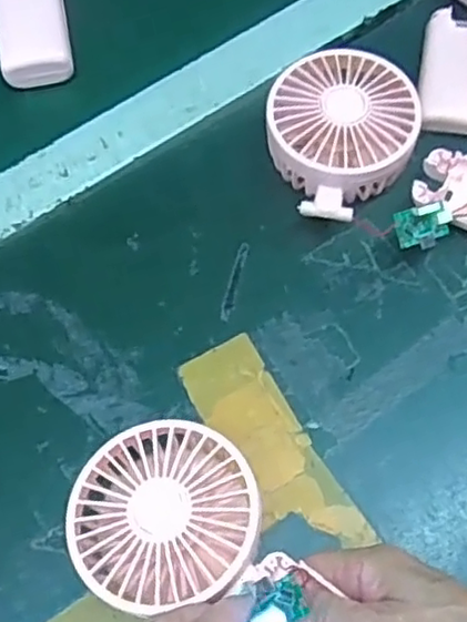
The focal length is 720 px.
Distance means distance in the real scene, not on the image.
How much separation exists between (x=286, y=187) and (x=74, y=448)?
19.8cm

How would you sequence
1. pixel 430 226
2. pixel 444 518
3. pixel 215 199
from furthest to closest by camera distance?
pixel 215 199 > pixel 430 226 > pixel 444 518

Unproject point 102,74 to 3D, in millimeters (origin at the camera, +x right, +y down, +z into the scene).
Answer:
(-105, -190, 599)

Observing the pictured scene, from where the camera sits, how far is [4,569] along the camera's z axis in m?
0.353

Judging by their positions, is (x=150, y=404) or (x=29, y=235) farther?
(x=29, y=235)

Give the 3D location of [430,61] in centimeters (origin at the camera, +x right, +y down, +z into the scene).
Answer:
(12.7, -16.0, 46.7)

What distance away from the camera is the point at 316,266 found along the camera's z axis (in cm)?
42.1

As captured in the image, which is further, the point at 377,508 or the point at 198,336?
the point at 198,336

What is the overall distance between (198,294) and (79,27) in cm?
30.9

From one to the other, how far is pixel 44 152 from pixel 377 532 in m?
0.299

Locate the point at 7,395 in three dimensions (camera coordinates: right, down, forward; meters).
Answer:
(-0.124, 0.046, 0.394)

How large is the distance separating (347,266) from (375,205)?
0.138 ft

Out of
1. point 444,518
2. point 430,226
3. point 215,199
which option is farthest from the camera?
point 215,199

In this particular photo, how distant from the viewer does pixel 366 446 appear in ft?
1.224

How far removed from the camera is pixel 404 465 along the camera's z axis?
1.208ft

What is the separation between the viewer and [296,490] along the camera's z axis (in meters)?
0.364

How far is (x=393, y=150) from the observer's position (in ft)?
1.321

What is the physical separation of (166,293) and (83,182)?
3.59 inches

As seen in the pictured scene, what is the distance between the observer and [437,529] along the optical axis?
13.85 inches

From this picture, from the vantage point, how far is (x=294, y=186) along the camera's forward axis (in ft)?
1.413

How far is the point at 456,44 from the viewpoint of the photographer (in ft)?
1.527

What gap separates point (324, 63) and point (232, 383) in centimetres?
19.7

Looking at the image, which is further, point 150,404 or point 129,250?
point 129,250
